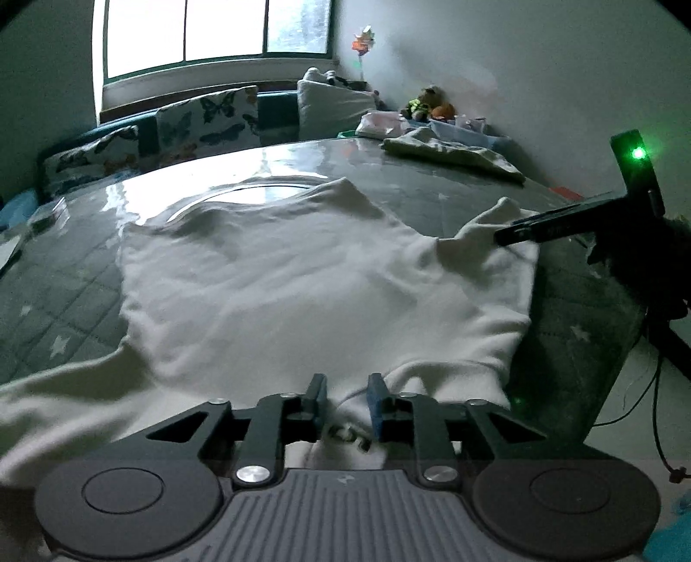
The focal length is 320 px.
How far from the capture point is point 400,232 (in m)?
0.321

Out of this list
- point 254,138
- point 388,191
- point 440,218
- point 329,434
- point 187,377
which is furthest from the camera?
point 254,138

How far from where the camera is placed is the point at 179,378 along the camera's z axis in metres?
0.166

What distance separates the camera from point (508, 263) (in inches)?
11.37

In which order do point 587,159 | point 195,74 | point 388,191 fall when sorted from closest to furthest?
1. point 388,191
2. point 587,159
3. point 195,74

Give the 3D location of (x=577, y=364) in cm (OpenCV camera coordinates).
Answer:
(18.2, 4.8, 20.4)

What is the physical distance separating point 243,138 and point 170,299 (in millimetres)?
1734

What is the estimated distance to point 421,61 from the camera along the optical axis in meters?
1.763

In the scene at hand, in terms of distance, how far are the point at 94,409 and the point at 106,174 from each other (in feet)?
5.689

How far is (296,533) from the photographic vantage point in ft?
0.144

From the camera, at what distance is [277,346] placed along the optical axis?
0.194 m

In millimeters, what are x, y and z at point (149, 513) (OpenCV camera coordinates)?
(-37, 39, 42)

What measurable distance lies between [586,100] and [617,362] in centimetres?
170.8

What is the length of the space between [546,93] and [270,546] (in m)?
2.007

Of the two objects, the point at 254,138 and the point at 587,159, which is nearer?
the point at 587,159

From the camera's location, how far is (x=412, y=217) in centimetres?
36.9

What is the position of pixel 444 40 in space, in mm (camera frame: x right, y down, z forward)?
(648, -1767, 1539)

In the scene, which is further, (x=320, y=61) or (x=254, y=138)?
(x=320, y=61)

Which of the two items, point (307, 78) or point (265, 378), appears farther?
point (307, 78)

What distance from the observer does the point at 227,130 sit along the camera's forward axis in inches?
60.58

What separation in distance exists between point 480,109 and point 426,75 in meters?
0.514

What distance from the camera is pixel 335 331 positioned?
20.8 cm

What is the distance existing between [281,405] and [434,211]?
1.161 ft
